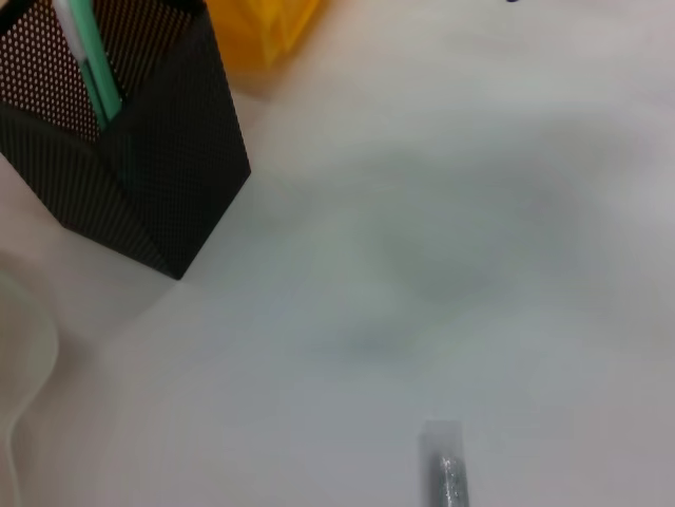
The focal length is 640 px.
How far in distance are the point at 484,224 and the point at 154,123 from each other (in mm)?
165

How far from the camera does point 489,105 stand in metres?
0.35

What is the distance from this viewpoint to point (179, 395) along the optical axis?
0.928 feet

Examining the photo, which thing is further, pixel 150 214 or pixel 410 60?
pixel 410 60

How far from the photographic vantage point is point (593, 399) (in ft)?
0.90

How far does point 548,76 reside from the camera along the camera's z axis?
355 millimetres

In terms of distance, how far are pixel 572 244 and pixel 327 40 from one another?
178mm

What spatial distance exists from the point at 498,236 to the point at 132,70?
0.19 meters

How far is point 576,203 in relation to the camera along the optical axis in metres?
0.32

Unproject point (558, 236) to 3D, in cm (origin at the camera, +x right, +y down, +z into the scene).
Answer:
(11.0, -1.0, 31.1)

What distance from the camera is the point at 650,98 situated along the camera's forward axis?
34.6cm

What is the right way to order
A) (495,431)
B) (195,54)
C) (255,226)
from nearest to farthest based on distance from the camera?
(195,54), (495,431), (255,226)

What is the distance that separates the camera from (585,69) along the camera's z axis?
35.6cm

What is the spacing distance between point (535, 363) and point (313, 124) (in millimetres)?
166

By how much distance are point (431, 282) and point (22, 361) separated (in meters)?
0.18

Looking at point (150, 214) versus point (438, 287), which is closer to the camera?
point (150, 214)

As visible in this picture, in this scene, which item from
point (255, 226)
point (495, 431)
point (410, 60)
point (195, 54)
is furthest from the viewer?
point (410, 60)

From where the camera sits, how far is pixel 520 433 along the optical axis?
27.0cm

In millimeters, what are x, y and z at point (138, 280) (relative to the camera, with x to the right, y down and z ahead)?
(-92, 12, 308)

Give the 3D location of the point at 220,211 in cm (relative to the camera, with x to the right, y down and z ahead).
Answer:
(-5.4, -2.2, 31.7)

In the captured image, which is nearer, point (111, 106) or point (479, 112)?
point (111, 106)

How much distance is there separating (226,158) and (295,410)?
4.68 inches

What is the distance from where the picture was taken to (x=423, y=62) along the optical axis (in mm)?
362
